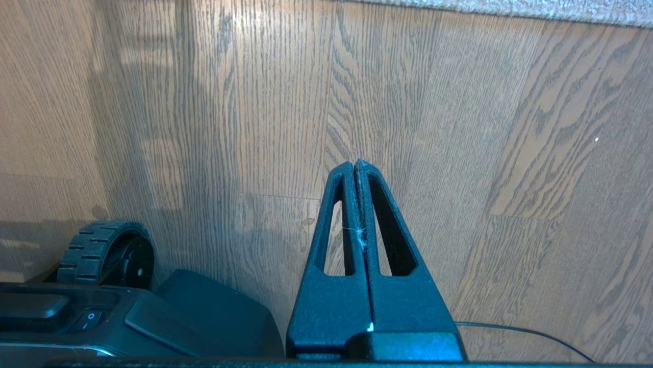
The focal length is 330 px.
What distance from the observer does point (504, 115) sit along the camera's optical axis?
0.43 meters

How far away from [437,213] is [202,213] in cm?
36.7

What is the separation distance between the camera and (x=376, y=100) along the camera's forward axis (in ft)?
1.42

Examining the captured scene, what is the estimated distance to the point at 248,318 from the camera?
0.50m

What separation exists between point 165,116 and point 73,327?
0.27 metres

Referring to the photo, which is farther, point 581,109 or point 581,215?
point 581,215

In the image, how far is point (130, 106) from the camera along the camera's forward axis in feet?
1.48

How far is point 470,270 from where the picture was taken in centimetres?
53.9

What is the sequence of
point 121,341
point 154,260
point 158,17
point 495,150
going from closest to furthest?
point 121,341 < point 158,17 < point 495,150 < point 154,260

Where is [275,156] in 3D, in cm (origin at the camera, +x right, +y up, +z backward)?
(-7.6, 4.5, -47.3)

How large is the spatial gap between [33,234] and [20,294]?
0.27m

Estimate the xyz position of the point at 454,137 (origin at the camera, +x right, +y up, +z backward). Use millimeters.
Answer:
(174, 68, -450)

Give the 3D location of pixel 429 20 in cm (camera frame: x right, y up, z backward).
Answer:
(12.2, 20.0, -39.2)

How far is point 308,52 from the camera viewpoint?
1.355ft

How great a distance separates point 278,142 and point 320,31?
0.509ft

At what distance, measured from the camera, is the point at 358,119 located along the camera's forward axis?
1.464 feet

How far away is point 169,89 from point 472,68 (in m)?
0.40

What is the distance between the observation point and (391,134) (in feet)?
1.48

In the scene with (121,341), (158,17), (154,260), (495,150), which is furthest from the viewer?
(154,260)

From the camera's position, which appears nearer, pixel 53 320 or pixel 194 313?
pixel 53 320

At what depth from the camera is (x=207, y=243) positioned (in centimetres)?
54.2

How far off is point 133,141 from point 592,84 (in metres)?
0.63

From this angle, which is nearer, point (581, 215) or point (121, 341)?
point (121, 341)
